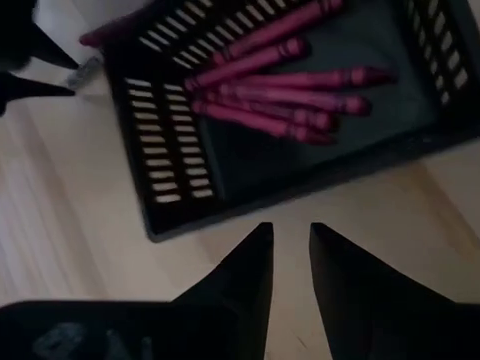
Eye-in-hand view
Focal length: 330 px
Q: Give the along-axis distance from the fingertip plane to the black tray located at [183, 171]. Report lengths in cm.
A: 8
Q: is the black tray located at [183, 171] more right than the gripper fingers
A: No.
